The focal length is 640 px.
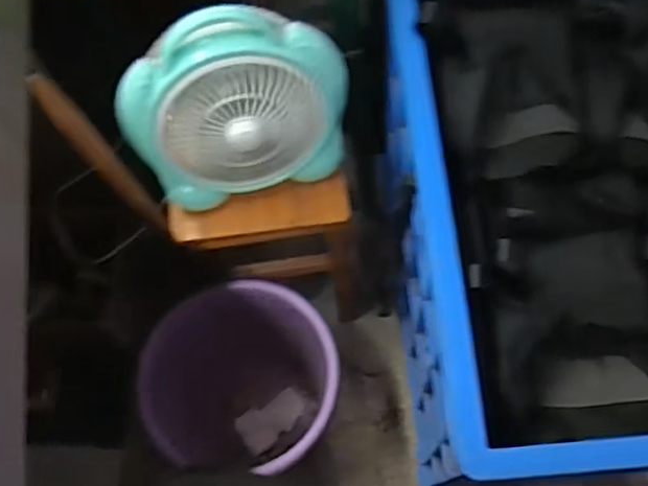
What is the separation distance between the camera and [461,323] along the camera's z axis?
57.2 centimetres

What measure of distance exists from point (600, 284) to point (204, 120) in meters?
0.445

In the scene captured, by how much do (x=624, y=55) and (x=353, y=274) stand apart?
60.5 cm

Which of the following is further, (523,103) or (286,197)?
(286,197)

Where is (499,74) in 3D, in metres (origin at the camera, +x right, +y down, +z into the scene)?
(0.186, -0.178, 0.672)

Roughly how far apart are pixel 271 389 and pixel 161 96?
639 millimetres

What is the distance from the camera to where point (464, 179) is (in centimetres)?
68.8

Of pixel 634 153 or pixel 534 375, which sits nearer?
pixel 534 375

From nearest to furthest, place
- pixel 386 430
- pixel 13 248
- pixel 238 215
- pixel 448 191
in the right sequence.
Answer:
pixel 13 248 < pixel 448 191 < pixel 238 215 < pixel 386 430

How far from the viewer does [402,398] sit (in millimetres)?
1106

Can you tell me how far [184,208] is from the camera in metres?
0.817

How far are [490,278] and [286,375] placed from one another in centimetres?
59.7

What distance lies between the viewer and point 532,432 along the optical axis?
56.7 cm

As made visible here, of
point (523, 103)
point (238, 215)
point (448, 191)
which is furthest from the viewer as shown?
point (238, 215)

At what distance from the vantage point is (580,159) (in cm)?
64.6

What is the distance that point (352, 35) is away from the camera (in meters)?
1.001

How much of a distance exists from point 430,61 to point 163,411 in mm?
572

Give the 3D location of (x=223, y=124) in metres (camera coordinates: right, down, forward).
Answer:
(-0.107, -0.126, 0.693)

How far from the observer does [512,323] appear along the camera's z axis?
629 millimetres

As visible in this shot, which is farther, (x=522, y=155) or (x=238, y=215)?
(x=238, y=215)

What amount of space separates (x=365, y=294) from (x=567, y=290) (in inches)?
20.68

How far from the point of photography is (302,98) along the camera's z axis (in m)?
0.692

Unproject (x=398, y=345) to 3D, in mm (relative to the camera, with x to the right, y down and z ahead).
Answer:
(134, 182, 1115)
